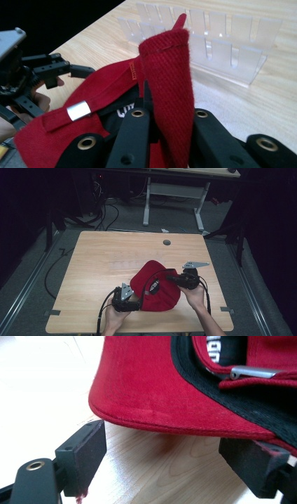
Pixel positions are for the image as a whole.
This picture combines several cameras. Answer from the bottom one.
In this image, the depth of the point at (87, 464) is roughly 7.6 cm.
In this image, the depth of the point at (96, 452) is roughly 8.7 cm.
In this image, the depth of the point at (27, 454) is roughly 15.6 cm.
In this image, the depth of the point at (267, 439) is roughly 7.3 cm.
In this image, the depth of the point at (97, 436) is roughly 8.7 cm.
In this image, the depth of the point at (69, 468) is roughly 6.6 cm.
